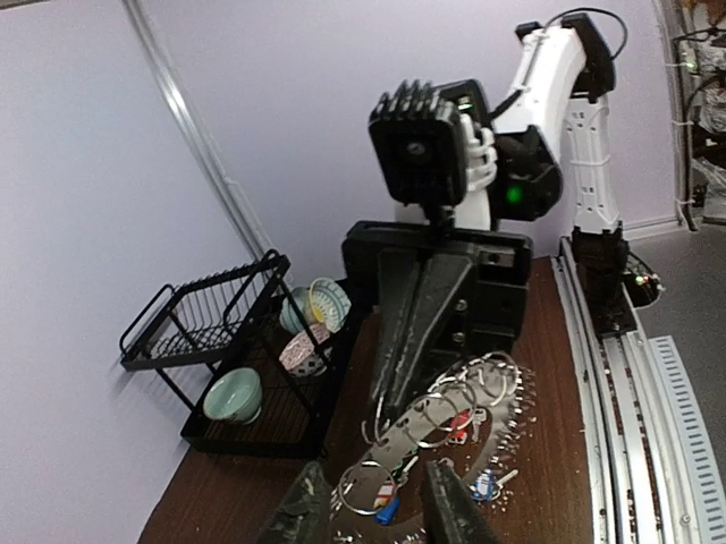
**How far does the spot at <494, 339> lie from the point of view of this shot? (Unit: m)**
The spot at <494, 339> sits about 0.196 meters away.

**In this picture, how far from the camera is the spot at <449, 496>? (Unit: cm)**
Approximately 7.4 centimeters.

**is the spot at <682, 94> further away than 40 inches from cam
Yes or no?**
No

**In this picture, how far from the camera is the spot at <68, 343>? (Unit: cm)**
Depth: 48.8 centimeters.

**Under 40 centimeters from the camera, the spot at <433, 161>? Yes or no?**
Yes

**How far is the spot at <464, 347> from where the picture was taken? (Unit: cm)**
19.1 centimeters.

